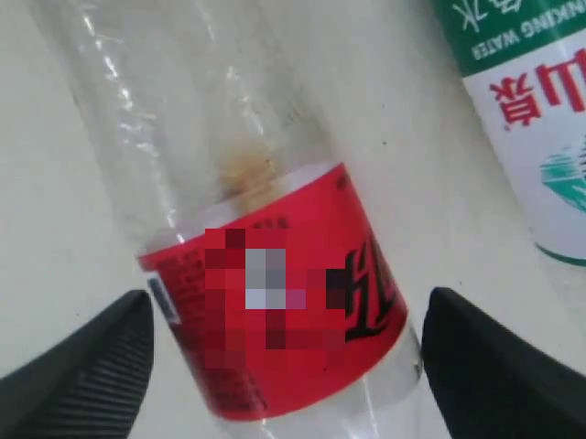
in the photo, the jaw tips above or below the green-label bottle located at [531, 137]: below
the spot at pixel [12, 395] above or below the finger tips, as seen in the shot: below
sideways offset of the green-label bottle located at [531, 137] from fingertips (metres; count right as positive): +0.06
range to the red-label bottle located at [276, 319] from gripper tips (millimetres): 22
